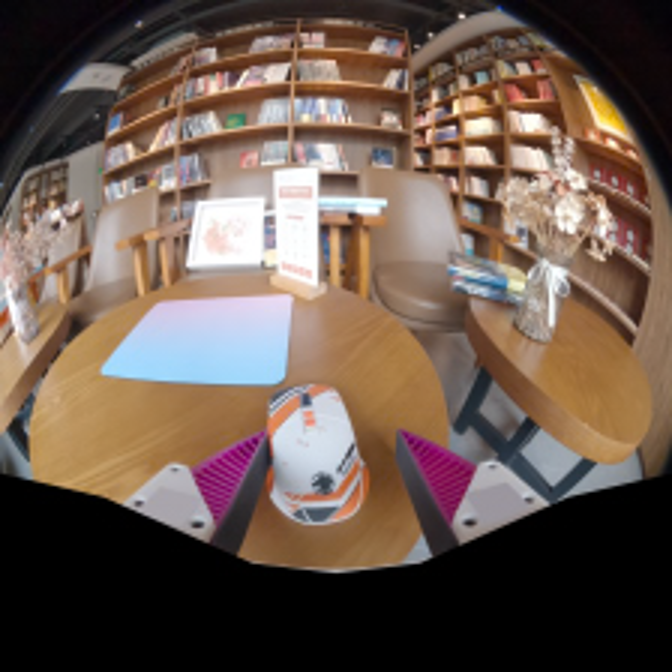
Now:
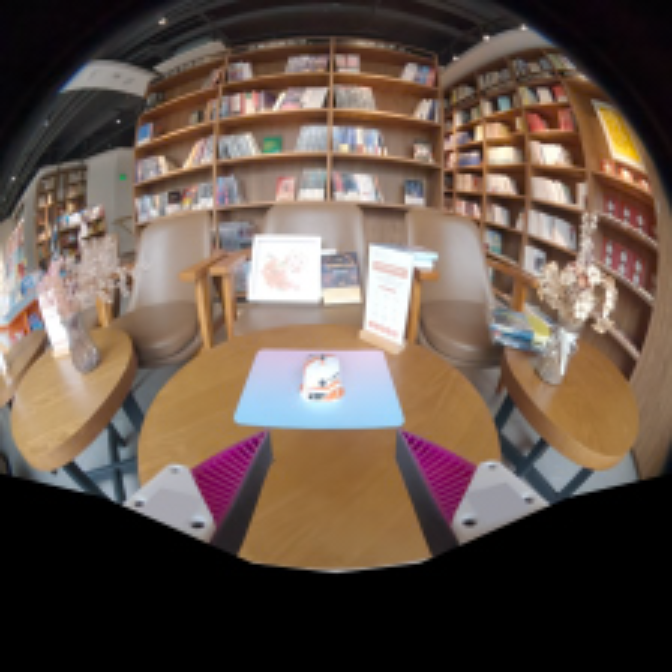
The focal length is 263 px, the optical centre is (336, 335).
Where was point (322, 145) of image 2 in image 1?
[284, 117]
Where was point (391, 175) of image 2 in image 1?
[358, 145]
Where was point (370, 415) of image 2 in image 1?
[241, 367]
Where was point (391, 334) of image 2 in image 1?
[304, 275]
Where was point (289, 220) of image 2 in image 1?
[234, 184]
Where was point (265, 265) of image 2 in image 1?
[207, 231]
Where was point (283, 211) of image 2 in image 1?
[229, 175]
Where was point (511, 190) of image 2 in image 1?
[490, 161]
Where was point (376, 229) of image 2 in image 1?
hidden
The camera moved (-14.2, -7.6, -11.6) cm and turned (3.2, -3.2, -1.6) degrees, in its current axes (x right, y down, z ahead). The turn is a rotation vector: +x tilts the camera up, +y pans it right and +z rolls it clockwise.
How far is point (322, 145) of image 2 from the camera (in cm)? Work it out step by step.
Same point in image 1: (284, 117)
Lens distortion: too large to triangulate
Depth by eye ~ 152.2 cm
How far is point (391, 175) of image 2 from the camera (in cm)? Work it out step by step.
Same point in image 1: (358, 145)
Lens distortion: too large to triangulate
Depth by eye ~ 184.9 cm
